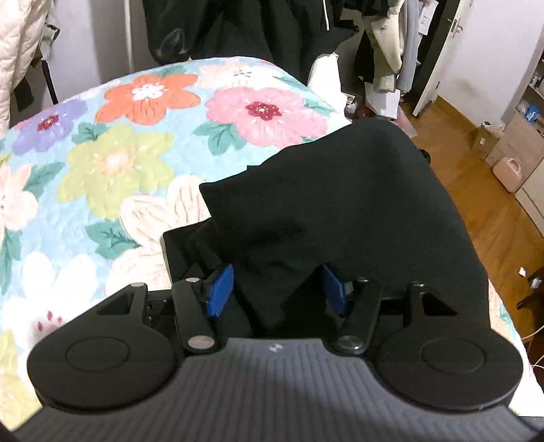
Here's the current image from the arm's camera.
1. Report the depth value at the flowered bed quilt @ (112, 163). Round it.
0.2 m
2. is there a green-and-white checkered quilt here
No
